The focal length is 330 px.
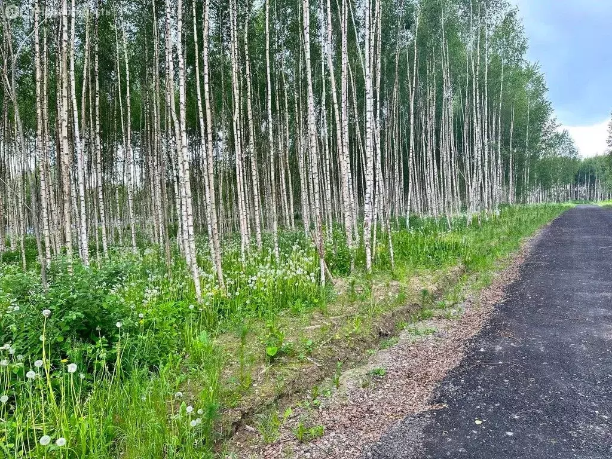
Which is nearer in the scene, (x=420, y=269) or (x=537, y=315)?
(x=537, y=315)

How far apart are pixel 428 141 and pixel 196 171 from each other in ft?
41.9

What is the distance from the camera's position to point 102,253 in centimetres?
1075

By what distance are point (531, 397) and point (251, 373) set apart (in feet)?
9.03

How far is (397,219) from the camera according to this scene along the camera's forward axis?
14.6 m

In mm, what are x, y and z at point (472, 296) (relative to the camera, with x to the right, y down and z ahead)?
(3378, 1365, 6691)

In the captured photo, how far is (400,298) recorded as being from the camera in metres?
5.76

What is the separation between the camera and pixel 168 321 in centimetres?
407

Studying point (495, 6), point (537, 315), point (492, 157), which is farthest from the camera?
point (492, 157)

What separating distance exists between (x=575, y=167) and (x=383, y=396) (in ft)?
223

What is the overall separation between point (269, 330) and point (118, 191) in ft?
66.0

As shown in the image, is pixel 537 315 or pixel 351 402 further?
pixel 537 315

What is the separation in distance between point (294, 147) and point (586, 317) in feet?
59.4

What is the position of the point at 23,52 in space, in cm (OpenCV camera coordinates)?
(-925, -578, 1078)

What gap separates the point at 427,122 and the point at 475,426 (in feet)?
56.3

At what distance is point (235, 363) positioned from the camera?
3641 millimetres

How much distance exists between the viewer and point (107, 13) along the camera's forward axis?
36.7 feet

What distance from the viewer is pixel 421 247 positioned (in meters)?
9.27

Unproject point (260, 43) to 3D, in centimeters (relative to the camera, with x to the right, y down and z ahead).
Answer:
(-189, -780, 1381)

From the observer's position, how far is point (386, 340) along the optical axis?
191 inches

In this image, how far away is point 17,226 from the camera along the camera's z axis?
14109mm

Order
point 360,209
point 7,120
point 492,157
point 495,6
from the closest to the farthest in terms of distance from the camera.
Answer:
point 7,120 → point 495,6 → point 492,157 → point 360,209
